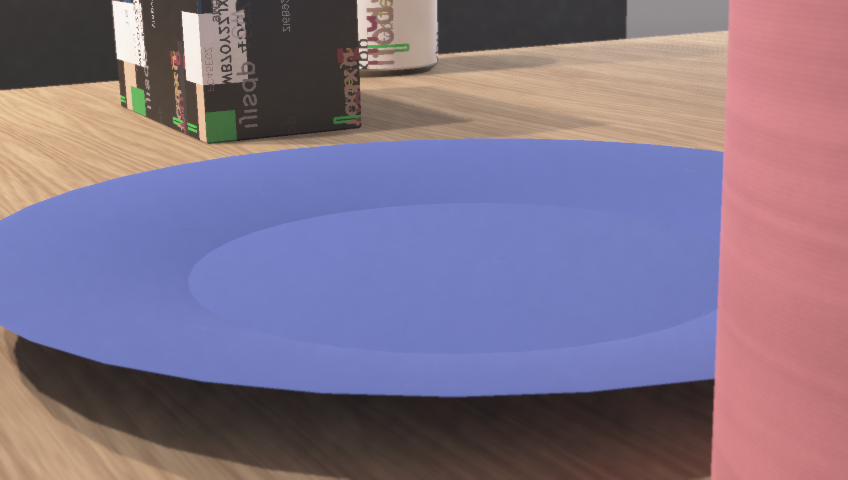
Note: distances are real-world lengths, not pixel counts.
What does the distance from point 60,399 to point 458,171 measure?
16.9 centimetres

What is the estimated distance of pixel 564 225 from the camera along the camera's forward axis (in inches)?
12.58

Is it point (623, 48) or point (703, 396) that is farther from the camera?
point (623, 48)

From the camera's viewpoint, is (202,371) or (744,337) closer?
(744,337)

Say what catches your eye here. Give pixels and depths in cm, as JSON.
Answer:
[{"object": "plate", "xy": [385, 268], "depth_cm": 28.3}]

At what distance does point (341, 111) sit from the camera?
0.50m

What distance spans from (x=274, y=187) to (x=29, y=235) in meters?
0.08

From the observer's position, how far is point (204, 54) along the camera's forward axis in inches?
18.50

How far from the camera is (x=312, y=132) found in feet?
1.64

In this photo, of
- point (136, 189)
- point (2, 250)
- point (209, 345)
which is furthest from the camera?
point (136, 189)

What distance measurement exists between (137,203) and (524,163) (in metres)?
0.12

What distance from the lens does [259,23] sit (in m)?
0.48

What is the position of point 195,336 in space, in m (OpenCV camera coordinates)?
(-0.040, 0.017, 0.216)

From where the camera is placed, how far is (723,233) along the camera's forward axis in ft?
0.47

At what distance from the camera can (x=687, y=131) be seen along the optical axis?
48.3cm

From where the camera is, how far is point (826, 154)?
0.12 m

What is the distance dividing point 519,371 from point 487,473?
0.055 feet

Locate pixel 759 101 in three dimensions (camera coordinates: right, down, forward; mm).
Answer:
(35, -14, 128)
